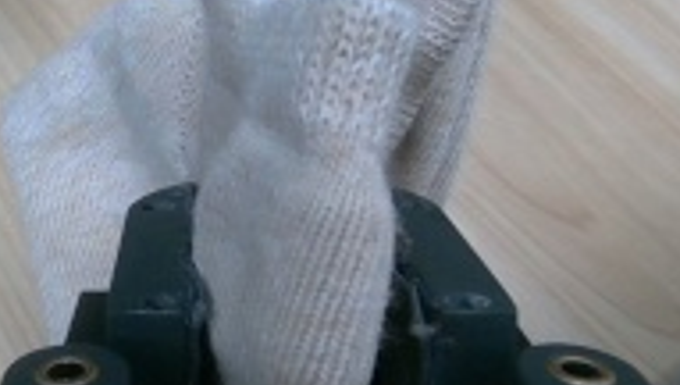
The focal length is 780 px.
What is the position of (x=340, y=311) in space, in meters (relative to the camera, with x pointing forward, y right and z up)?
(0.074, 0.000, -0.011)

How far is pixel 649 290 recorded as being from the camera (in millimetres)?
243

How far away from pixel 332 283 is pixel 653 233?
7.99 inches

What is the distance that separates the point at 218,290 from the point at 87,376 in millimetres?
19

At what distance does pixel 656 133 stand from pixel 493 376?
0.216 metres

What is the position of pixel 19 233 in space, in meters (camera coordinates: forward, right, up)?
(0.238, -0.104, -0.013)

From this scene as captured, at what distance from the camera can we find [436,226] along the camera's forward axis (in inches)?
3.65

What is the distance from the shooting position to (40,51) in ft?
0.896

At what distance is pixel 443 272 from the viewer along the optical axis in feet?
0.269

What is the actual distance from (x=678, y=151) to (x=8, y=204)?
0.714 ft

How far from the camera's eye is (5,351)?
0.720ft

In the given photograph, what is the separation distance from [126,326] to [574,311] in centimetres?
19.1

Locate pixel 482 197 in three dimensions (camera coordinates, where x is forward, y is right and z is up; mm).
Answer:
(255, 44, -2)

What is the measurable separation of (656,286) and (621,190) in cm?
3.2

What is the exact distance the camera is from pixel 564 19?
29.2 cm

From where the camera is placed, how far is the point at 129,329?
7.0 cm

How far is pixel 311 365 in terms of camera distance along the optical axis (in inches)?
2.92

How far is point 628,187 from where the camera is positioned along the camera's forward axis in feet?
0.854
